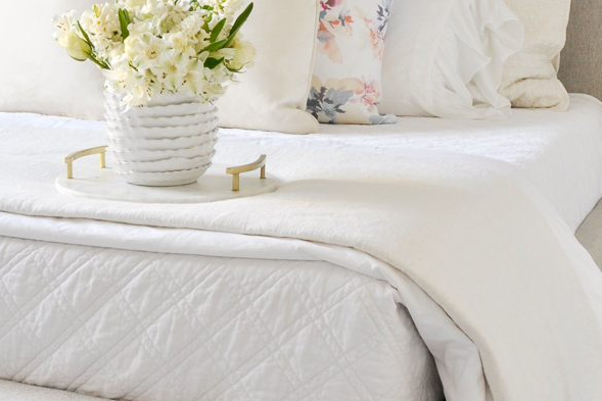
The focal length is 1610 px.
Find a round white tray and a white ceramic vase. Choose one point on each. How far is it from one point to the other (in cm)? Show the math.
Round white tray: pixel (176, 194), depth ≈ 293.1 cm
White ceramic vase: pixel (160, 139), depth ≈ 299.1 cm
Offset across the image ≈ 10.8 cm
Depth offset = 299.1 - 293.1 = 6.0 cm
Straight-line distance = sqrt(offset across the image^2 + depth offset^2) = sqrt(10.8^2 + 6.0^2) = 12.4 cm
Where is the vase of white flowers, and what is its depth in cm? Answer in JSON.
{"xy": [160, 77], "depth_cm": 291.5}
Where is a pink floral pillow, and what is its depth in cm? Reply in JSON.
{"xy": [355, 18], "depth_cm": 383.0}
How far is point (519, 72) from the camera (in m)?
4.15
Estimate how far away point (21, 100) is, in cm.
389.0
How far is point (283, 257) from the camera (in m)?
2.70
